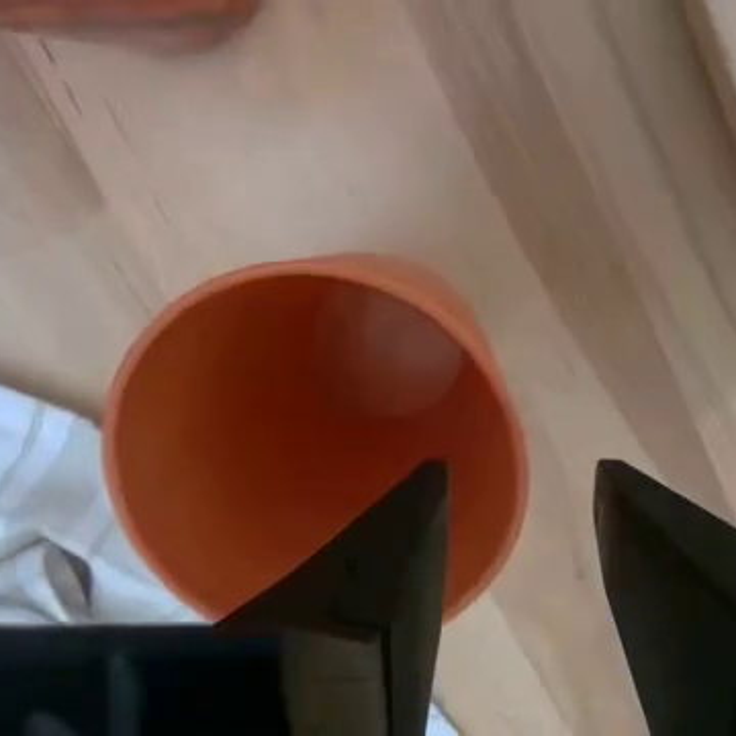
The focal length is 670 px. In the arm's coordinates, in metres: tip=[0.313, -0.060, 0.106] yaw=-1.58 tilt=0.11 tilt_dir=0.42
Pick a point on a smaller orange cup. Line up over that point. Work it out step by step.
Smaller orange cup: at (307, 379)
Going straight down, the gripper lands at: (530, 460)
Error right in the picture ≈ -0.067 m
Error up in the picture ≈ -0.011 m (measured in the arm's xy plane; from this camera angle, the point appears above the landing spot)
Picture right, in the arm's axes = (cos(yaw), sin(yaw)) = (cos(-1.58), sin(-1.58)) = (-0.009, -1.000)
Picture up, in the arm's axes = (-sin(yaw), cos(yaw)) = (1.000, -0.009)
Move = error right · picture right + error up · picture up = -0.067 · (-0.009, -1.000) + (-0.011) · (1.000, -0.009) = (-0.010, 0.067) m
Goal = tip + move = (0.313, -0.060) + (-0.010, 0.067) = (0.303, 0.007) m
Distance to move = √((-0.010)² + 0.067²) = 0.068 m
Lined up before moving (within 0.02 m)? 0.068 ≥ 0.02, so no
